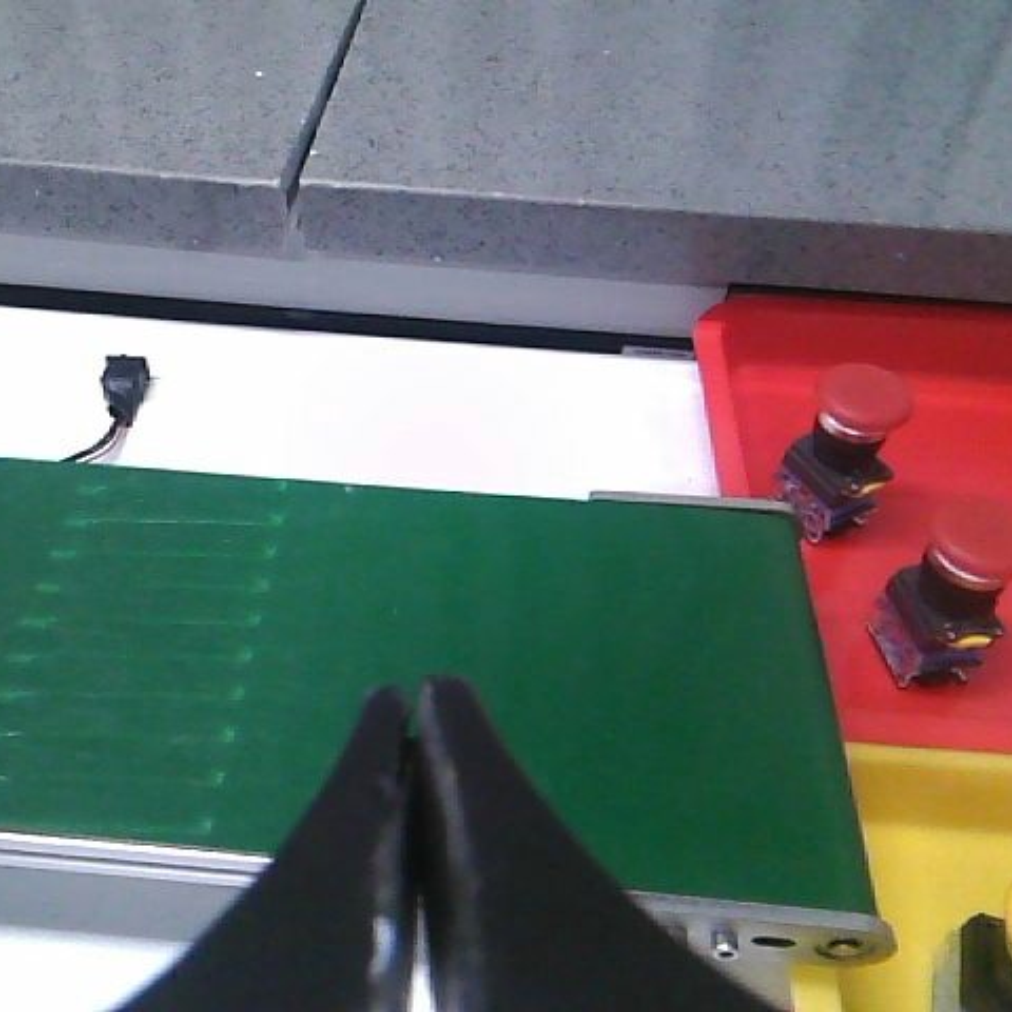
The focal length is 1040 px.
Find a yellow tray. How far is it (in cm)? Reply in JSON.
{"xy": [954, 821], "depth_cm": 37.3}
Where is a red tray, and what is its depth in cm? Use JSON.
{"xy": [996, 378], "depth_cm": 53.3}
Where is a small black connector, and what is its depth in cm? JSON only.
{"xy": [125, 380], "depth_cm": 52.0}
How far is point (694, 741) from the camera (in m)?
0.324
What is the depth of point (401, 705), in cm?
10.6
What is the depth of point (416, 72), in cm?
57.5
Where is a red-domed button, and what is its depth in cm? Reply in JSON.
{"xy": [865, 399], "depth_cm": 41.9}
